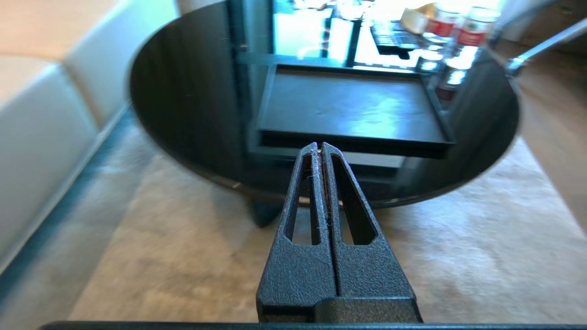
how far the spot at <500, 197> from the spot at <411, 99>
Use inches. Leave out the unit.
26.8
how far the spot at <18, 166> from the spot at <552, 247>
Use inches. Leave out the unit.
58.7
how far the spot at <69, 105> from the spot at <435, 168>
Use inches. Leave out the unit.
37.2
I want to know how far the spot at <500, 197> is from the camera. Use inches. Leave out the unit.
41.7
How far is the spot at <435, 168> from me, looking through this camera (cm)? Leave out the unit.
51.9
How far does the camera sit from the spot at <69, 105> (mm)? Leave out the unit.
834
